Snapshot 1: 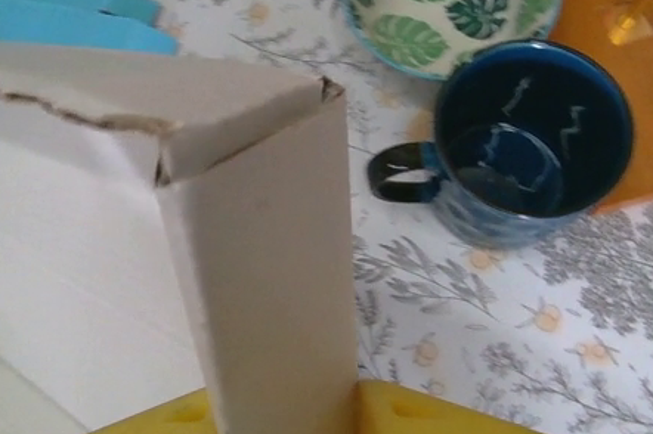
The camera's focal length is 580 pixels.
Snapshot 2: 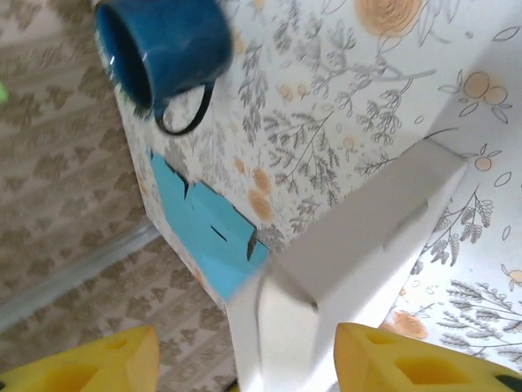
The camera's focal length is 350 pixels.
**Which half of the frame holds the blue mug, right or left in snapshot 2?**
Left

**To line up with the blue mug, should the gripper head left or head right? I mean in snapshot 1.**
Right

